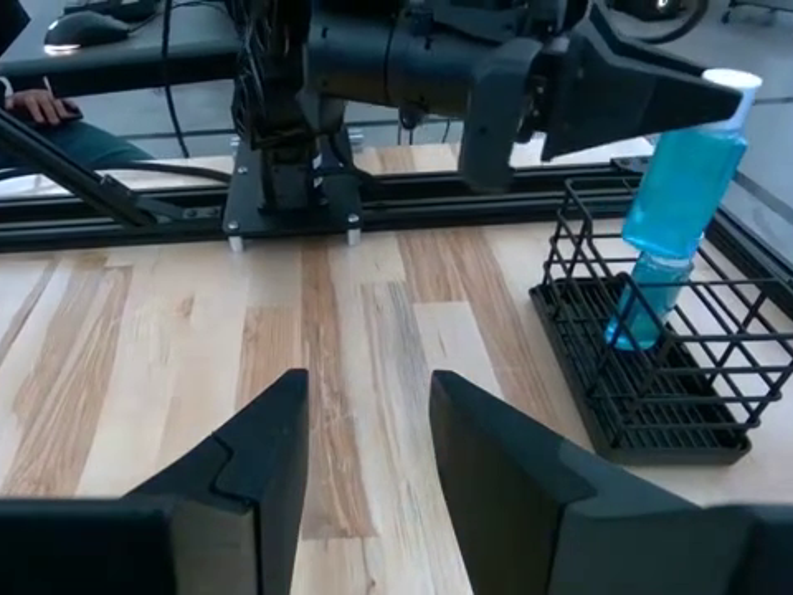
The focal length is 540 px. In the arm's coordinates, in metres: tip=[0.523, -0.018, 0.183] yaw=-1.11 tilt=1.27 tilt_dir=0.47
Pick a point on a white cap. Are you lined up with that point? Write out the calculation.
White cap: at (734, 91)
Going straight down, the gripper lands: below the image
Error right in the image ≈ 0.168 m
Error up in the image ≈ 0.159 m
Image right, in the arm's axes = (cos(yaw), sin(yaw)) = (cos(-1.11), sin(-1.11)) = (0.445, -0.896)
Image up, in the arm's axes = (-sin(yaw), cos(yaw)) = (0.896, 0.445)
Move = error right × image right + error up × image up = 0.168 × (0.445, -0.896) + 0.159 × (0.896, 0.445) = (0.217, -0.080) m
Goal = tip + move = (0.523, -0.018) + (0.217, -0.080) = (0.740, -0.098) m
Length of the move = √(0.217² + (-0.080)²) = 0.231 m
Lined up (within 0.02 m)? 0.231 ≥ 0.02, so no
